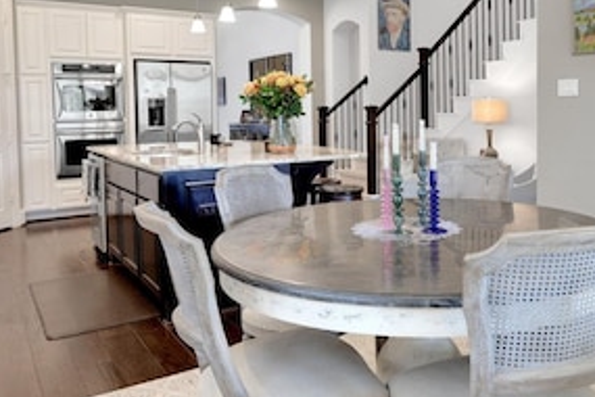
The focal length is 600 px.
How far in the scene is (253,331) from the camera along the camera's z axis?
225cm

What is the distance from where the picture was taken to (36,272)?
16.1ft

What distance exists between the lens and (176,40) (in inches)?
291

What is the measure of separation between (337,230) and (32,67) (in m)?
5.72

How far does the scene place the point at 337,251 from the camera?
5.89 feet

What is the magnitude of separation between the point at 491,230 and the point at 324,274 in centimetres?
73

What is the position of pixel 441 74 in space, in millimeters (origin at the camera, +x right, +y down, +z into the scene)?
(1704, -1466, 6743)

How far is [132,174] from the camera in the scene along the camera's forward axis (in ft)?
13.8

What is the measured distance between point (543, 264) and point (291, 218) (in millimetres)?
1298

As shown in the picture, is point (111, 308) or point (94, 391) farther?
point (111, 308)

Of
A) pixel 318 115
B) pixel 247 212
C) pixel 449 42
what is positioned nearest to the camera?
pixel 247 212

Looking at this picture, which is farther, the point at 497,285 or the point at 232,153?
the point at 232,153

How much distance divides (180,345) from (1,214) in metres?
4.05

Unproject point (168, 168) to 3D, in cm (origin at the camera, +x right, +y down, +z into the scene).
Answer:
(-71, -19, 352)

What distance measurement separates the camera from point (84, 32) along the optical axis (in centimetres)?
698

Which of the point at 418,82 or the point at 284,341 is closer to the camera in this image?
the point at 284,341

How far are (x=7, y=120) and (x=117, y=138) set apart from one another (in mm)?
1168

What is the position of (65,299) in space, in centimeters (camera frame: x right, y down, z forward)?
(-145, 62, 418)

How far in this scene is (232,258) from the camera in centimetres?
177

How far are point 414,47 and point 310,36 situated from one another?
1470mm

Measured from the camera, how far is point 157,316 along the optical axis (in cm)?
378

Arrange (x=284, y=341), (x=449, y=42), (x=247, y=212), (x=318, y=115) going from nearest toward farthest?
(x=284, y=341), (x=247, y=212), (x=449, y=42), (x=318, y=115)

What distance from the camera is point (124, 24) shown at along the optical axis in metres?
7.16
